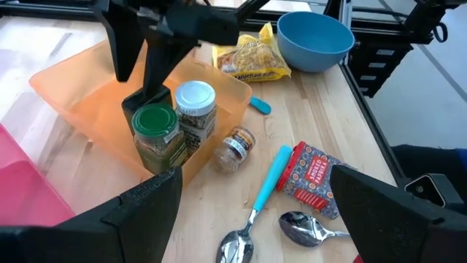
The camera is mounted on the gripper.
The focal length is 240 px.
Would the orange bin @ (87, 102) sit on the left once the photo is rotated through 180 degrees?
No
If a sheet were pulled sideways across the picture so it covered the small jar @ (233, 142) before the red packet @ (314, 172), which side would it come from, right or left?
Left
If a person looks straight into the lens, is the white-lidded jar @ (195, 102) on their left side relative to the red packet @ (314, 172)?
No
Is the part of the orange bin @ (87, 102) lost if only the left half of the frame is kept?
No
